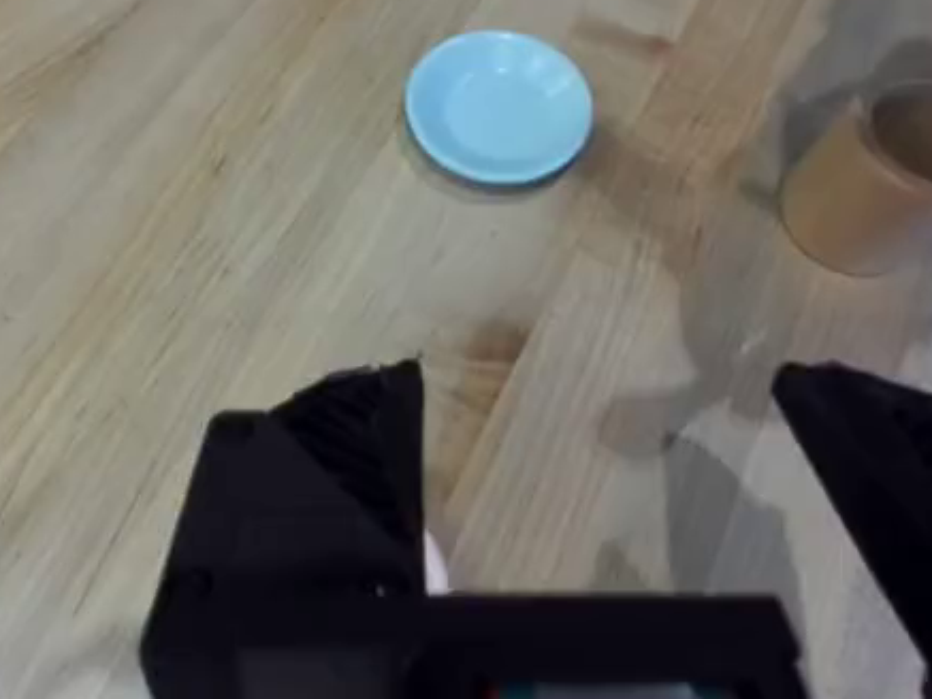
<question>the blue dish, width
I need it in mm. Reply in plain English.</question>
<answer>In reality, the blue dish is 79 millimeters wide.</answer>
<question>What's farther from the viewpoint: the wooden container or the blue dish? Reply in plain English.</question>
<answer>Seen from the camera, of the wooden container and the blue dish the further one is the blue dish.</answer>
